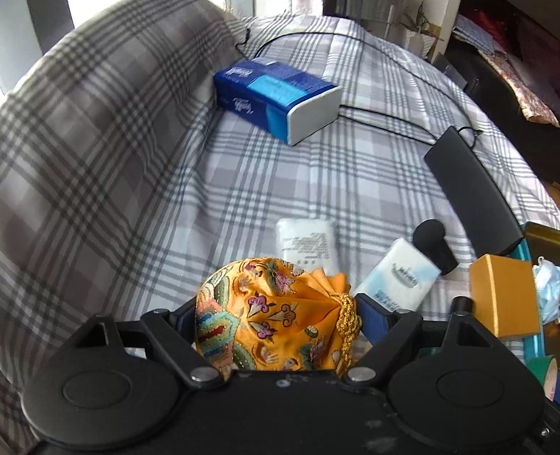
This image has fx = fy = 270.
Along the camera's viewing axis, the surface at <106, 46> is 7.1 inches out.
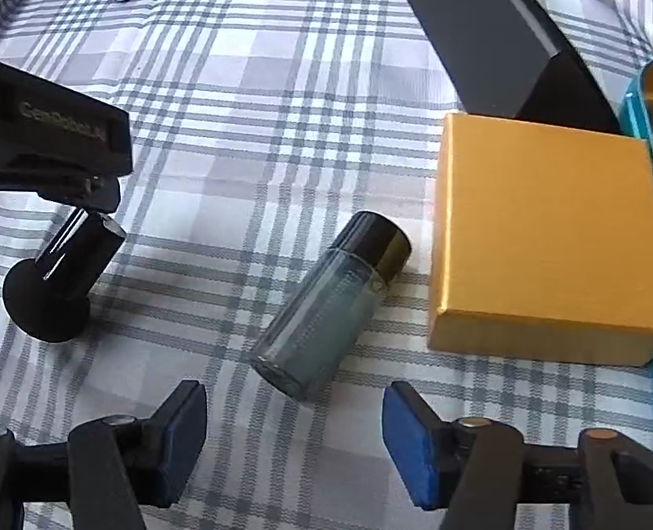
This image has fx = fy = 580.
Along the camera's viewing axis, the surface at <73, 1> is 14.7 inches out.
